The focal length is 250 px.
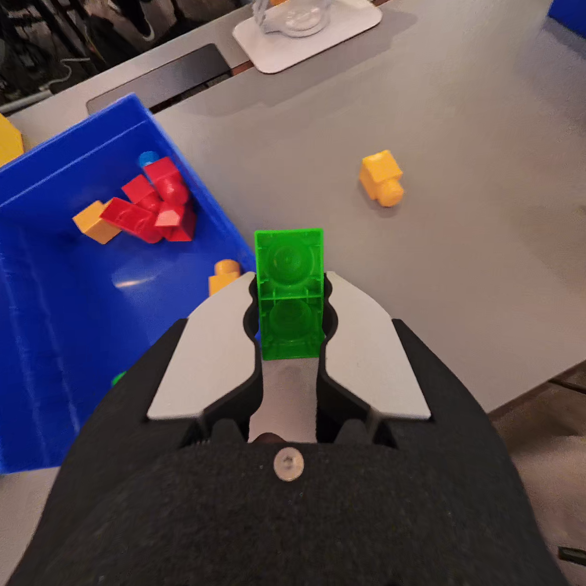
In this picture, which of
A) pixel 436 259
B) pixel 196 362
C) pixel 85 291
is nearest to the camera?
pixel 196 362

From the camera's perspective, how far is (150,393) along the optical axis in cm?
6.6

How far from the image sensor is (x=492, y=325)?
241 millimetres

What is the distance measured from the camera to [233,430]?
0.189 ft

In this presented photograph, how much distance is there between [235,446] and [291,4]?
68.6 cm

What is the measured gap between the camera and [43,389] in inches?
8.11

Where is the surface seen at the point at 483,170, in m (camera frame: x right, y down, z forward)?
(0.230, -0.148, 0.296)

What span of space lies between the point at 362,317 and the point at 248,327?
0.143 ft

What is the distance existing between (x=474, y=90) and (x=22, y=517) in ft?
2.362

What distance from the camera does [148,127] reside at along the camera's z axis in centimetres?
29.1

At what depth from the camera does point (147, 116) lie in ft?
0.826

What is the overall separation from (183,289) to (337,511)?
29.2 centimetres

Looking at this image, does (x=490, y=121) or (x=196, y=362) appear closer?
(x=196, y=362)

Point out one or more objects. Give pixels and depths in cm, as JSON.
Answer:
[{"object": "green two-stud block", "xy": [289, 294], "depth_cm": 11.8}, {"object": "tabletop", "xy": [444, 111], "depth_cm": 33.2}]

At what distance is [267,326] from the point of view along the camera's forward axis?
122 mm

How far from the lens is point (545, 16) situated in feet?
1.189

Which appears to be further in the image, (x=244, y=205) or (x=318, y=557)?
(x=244, y=205)

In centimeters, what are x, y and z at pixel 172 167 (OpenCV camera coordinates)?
(-13.6, -14.2, 27.8)
